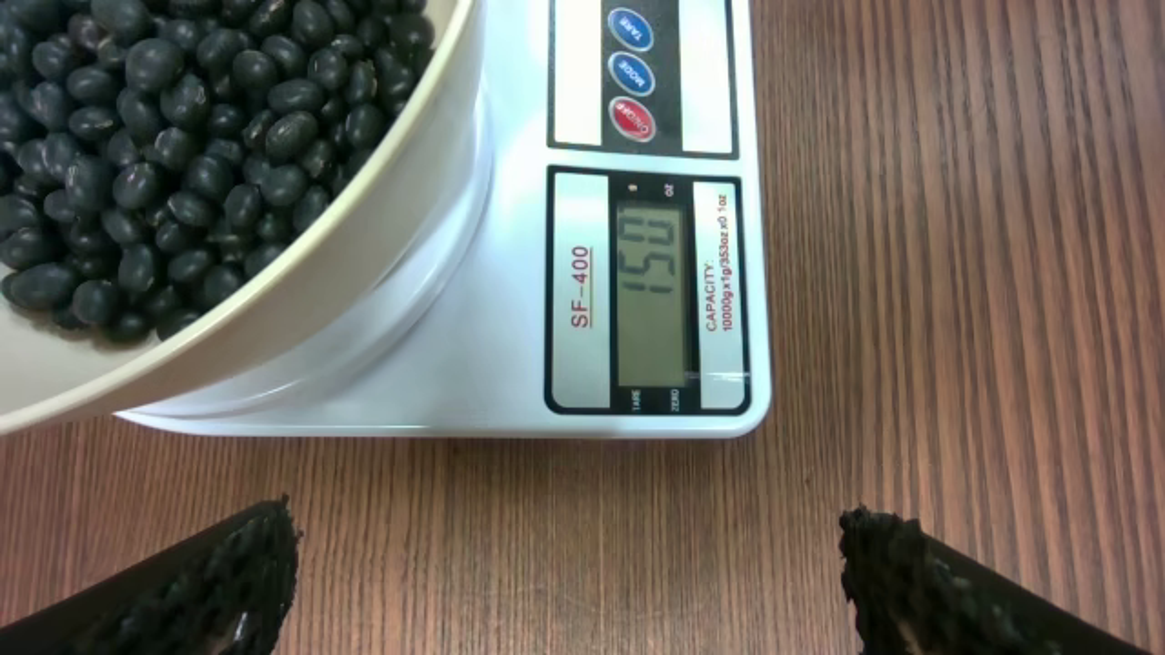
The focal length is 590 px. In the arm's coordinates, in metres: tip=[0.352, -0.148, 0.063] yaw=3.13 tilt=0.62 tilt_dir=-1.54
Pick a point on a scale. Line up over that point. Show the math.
Scale: at (565, 317)
Spot straight below the gripper: (588, 488)
Gap right in the picture ≈ -0.006 m
Gap up in the picture ≈ 0.046 m
Picture right, in the arm's axes = (cos(yaw), sin(yaw)) = (cos(3.13), sin(3.13)) = (-1.000, 0.012)
Picture up, in the arm's axes = (-sin(yaw), cos(yaw)) = (-0.012, -1.000)
Move = gap right × picture right + gap up × picture up = -0.006 × (-1.000, 0.012) + 0.046 × (-0.012, -1.000) = (0.005, -0.046) m
Target = tip + move = (0.352, -0.148) + (0.005, -0.046) = (0.357, -0.194) m
Distance to move = √(0.005² + (-0.046)²) = 0.046 m
Lined up already (within 0.02 m)? 0.046 ≥ 0.02, so no
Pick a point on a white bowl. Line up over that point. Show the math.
White bowl: at (195, 361)
Spot straight below the gripper: (588, 488)
Gap right in the picture ≈ -0.048 m
Gap up in the picture ≈ 0.026 m
Picture right, in the arm's axes = (cos(yaw), sin(yaw)) = (cos(3.13), sin(3.13)) = (-1.000, 0.012)
Picture up, in the arm's axes = (-sin(yaw), cos(yaw)) = (-0.012, -1.000)
Move = gap right × picture right + gap up × picture up = -0.048 × (-1.000, 0.012) + 0.026 × (-0.012, -1.000) = (0.048, -0.027) m
Target = tip + move = (0.352, -0.148) + (0.048, -0.027) = (0.400, -0.175) m
Distance to move = √(0.048² + (-0.027)²) = 0.055 m
Lined up already (within 0.02 m)? 0.055 ≥ 0.02, so no
